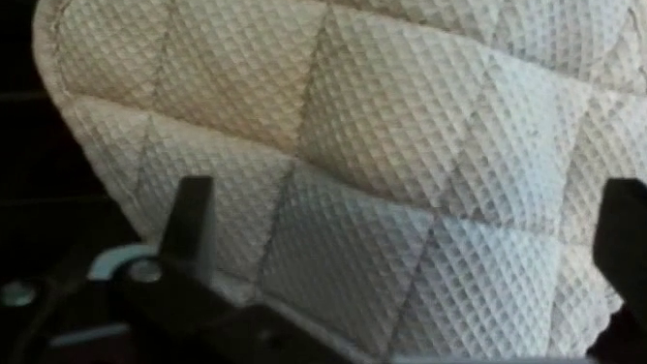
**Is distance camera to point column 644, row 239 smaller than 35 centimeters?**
Yes.

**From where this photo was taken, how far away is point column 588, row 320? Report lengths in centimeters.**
24.3 centimeters.

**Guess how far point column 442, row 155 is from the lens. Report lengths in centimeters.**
Depth: 20.8 centimeters.

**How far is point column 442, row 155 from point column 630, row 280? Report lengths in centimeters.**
Roughly 6.8 centimeters.

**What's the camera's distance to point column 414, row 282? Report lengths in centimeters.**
Somewhere near 21.6 centimeters.

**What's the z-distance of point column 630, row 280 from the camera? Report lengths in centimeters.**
It's roughly 15.3 centimeters from the lens.

